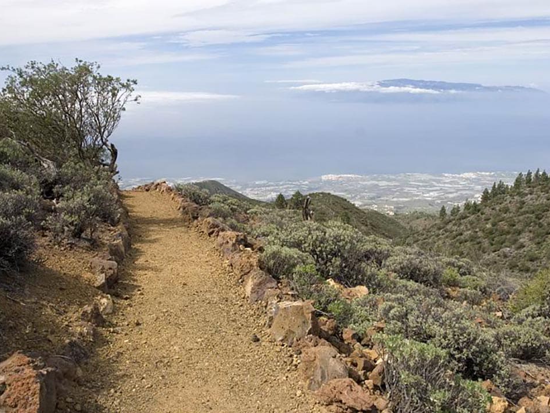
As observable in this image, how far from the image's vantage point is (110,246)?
26.9ft

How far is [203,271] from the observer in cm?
795

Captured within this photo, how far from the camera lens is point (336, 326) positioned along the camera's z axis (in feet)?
18.9

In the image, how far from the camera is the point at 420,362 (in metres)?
4.43

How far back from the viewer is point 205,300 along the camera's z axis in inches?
263

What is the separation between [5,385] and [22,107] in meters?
14.9

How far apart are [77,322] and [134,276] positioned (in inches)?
88.9

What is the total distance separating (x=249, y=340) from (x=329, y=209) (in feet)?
130

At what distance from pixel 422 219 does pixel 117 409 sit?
64517mm

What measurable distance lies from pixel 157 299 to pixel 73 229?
2.54 metres

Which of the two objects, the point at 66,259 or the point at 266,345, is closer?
the point at 266,345

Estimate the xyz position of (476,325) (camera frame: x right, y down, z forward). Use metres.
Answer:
(2.71, 1.61, 6.43)

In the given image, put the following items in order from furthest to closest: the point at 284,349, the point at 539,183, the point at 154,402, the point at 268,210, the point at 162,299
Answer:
the point at 539,183 → the point at 268,210 → the point at 162,299 → the point at 284,349 → the point at 154,402

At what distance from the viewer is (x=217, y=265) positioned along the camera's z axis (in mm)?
8270

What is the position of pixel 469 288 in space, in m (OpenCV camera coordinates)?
(4.71, 1.99, 11.55)

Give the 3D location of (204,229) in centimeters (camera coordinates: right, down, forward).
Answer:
(-162, 52, 1087)

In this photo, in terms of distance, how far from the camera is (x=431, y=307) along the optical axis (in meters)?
7.10

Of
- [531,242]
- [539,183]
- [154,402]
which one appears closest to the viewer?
[154,402]

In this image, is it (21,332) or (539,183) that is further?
(539,183)

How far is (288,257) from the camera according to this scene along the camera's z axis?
7.66 metres

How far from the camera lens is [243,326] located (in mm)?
5906

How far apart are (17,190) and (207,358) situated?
5.65 metres

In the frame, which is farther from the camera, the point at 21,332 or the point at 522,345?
the point at 522,345
